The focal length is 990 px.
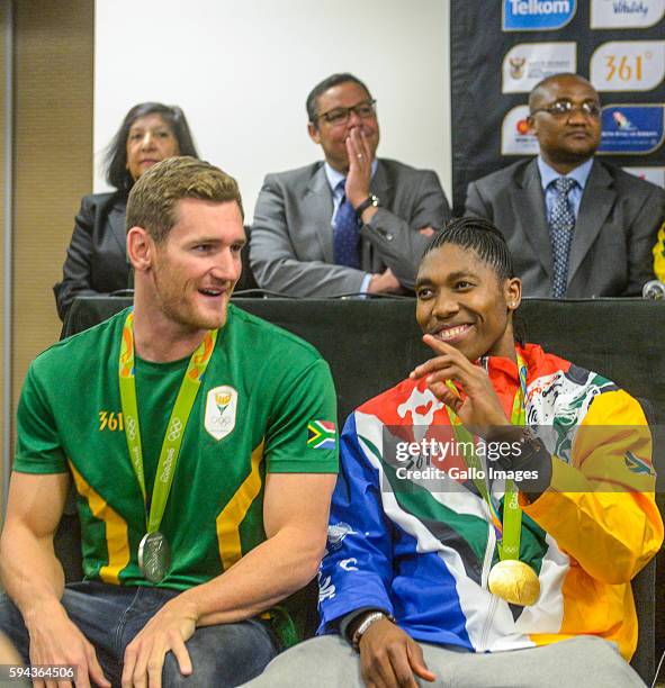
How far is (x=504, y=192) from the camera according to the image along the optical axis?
359 centimetres

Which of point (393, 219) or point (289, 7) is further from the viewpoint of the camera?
point (289, 7)

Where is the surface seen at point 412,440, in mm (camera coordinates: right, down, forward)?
(140, 169, 1748)

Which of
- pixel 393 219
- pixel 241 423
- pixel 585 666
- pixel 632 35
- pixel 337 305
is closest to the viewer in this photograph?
pixel 585 666

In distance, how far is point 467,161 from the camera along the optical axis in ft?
13.4

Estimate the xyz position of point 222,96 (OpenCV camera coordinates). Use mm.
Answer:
(-490, -1103, 4418)

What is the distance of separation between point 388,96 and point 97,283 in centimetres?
153

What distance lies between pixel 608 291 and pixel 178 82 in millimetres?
2193

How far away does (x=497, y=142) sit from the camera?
4062 mm

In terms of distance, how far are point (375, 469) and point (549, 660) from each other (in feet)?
1.43

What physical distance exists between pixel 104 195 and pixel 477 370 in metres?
2.56

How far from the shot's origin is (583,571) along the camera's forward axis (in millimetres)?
1616

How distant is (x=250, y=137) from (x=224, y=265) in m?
2.74

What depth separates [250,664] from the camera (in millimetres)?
1599

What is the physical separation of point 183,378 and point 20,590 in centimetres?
46

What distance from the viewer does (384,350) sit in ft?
6.90

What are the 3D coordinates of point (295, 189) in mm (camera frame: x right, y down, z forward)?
(-140, -581, 3736)

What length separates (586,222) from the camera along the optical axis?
3.43m

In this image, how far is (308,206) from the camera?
3.67 metres

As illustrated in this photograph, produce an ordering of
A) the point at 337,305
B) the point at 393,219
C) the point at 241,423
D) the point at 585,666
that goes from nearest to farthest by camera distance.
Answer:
the point at 585,666
the point at 241,423
the point at 337,305
the point at 393,219

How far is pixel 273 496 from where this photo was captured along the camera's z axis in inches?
66.8

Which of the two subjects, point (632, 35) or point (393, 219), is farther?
point (632, 35)

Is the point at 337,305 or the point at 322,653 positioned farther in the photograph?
the point at 337,305
